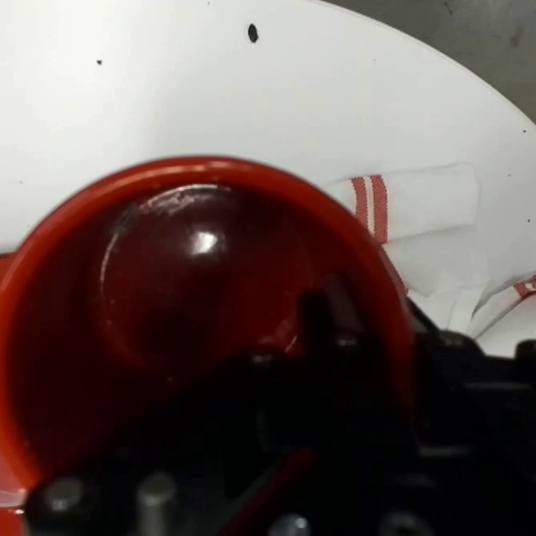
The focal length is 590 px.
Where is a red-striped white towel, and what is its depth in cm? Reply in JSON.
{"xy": [408, 202], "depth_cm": 42.5}
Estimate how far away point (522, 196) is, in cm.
44.5
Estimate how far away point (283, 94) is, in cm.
39.9
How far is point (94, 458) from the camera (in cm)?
9.2
